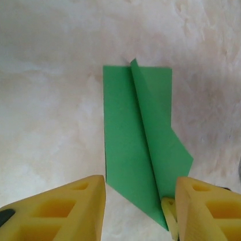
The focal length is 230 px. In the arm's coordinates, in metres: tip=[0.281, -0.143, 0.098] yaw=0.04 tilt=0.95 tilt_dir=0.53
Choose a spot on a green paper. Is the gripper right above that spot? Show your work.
Green paper: pixel (131, 137)
Where the gripper would land: (39, 151)
Offset right in the image ≈ 0.089 m
Offset up in the image ≈ -0.004 m
Image right, in the arm's axes = (cos(yaw), sin(yaw)) = (cos(0.04), sin(0.04)) = (0.999, 0.040)
Image up, in the arm's axes = (-sin(yaw), cos(yaw)) = (-0.040, 0.999)
Move = offset right · image right + offset up · image up = 0.089 · (0.999, 0.040) + (-0.004) · (-0.040, 0.999) = (0.089, 0.000) m
New position = tip + move = (0.281, -0.143) + (0.089, 0.000) = (0.370, -0.143) m
Distance to move = √(0.089² + 0.000²) = 0.089 m
Lined up (within 0.02 m)? 0.089 ≥ 0.02, so no
